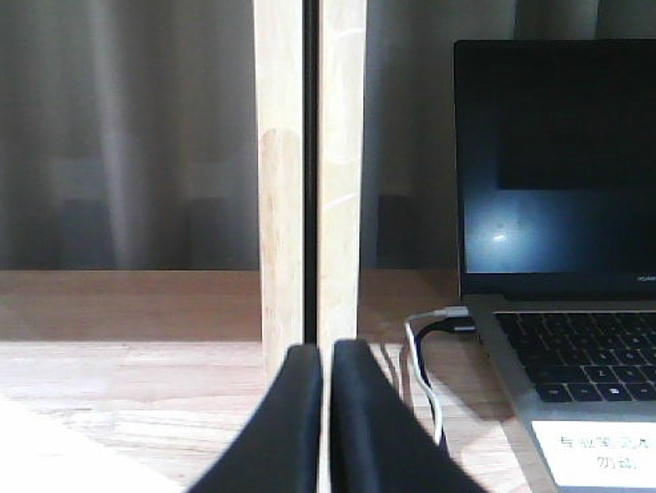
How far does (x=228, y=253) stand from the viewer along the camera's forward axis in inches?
25.90

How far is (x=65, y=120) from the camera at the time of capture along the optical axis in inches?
24.37

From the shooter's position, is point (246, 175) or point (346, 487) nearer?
point (346, 487)

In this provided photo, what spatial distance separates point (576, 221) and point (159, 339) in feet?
1.117

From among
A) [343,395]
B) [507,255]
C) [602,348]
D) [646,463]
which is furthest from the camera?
[507,255]

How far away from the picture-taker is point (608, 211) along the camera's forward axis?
0.532 m

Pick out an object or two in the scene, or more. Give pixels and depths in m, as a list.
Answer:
- upright post (309, 131): 0.263 m

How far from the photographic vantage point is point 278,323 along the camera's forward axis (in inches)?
11.22

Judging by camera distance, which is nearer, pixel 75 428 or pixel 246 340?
pixel 75 428

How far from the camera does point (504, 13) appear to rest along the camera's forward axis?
1.883 feet

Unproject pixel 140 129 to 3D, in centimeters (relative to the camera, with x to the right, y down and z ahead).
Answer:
(-18.0, -11.2, 62.4)

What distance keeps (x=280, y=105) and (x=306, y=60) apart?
0.020 meters

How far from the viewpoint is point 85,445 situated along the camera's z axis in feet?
1.249

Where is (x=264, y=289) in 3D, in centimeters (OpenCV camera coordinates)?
(-2.8, 1.9, 28.4)

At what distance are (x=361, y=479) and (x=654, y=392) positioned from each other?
0.396 metres

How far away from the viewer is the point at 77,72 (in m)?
0.603

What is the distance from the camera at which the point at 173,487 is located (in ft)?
1.158

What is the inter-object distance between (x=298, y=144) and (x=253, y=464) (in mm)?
191
